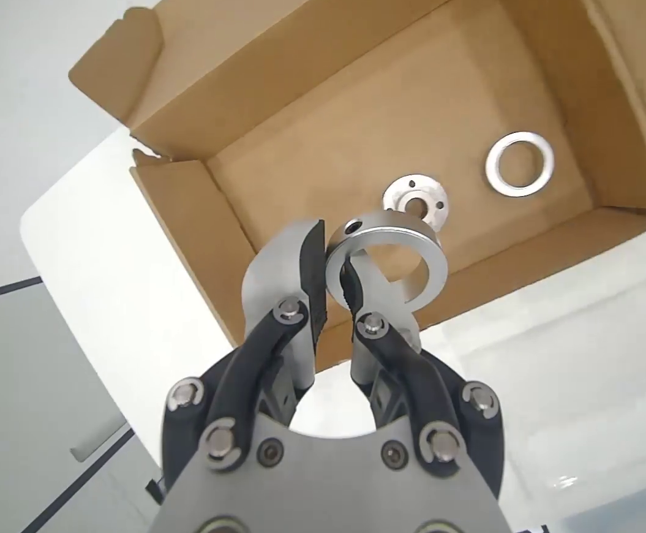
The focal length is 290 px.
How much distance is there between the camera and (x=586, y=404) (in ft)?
0.859

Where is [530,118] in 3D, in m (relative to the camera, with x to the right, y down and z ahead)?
(0.164, -0.117, 0.213)

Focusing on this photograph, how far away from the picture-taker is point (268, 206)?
0.275 meters

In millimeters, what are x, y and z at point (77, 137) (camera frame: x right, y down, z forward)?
(-944, -491, 1069)

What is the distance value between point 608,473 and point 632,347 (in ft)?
0.487

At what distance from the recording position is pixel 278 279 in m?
0.099

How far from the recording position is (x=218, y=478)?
58 millimetres

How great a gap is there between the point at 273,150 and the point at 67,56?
53.16 inches

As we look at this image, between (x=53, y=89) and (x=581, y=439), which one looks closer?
(x=581, y=439)

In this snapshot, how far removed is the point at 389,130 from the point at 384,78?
4.2 cm

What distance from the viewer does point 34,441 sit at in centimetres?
46.4

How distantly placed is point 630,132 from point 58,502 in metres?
0.835

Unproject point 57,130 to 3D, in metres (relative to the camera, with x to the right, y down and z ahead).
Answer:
(-1.042, -0.529, 1.078)

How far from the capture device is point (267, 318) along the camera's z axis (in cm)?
8.8

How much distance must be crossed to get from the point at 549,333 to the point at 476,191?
145 mm

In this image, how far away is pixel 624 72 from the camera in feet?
0.477

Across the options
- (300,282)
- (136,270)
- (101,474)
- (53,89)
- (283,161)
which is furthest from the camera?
(53,89)

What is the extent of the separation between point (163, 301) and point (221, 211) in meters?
0.143

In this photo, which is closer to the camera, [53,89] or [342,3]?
[342,3]

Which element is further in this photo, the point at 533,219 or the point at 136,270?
the point at 136,270

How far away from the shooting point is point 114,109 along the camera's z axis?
22.0 centimetres

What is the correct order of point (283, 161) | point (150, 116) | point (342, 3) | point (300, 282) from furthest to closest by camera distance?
point (283, 161) → point (150, 116) → point (342, 3) → point (300, 282)

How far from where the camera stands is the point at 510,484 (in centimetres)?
30.1
